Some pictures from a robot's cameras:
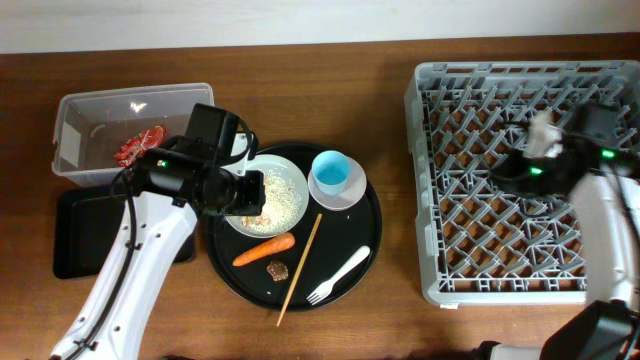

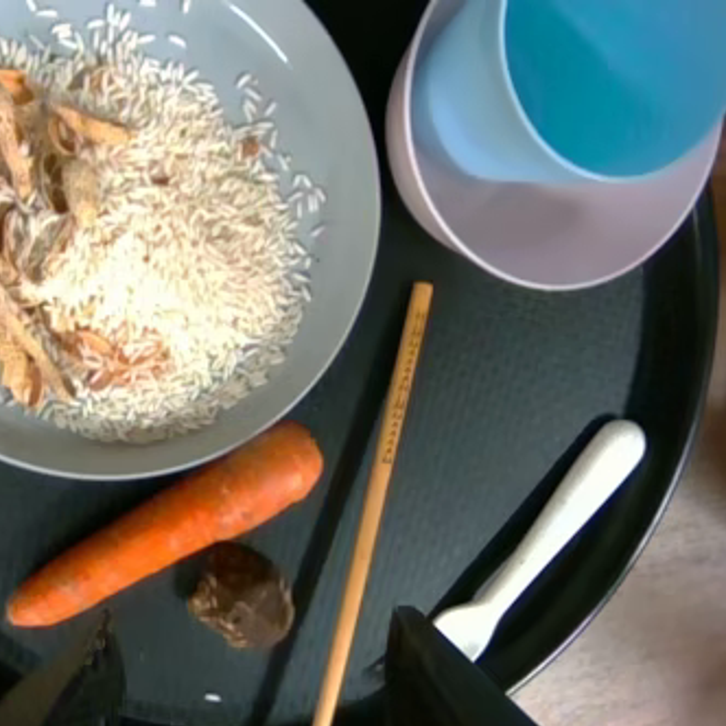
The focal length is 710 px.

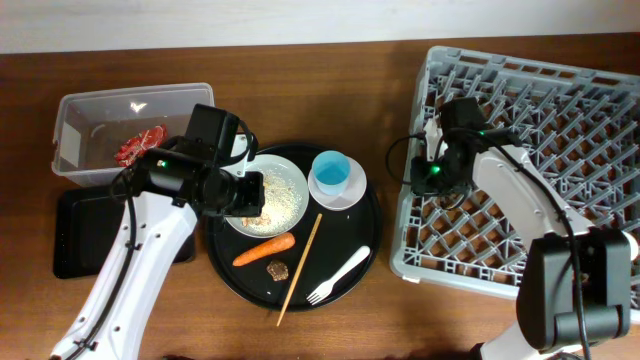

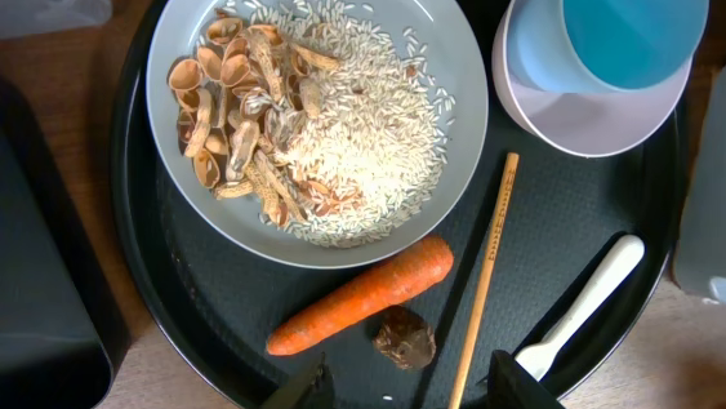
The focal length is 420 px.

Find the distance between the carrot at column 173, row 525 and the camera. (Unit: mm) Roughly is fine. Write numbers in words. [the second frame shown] two hundred fifty-seven millimetres
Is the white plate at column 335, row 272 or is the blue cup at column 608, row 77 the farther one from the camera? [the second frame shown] the white plate
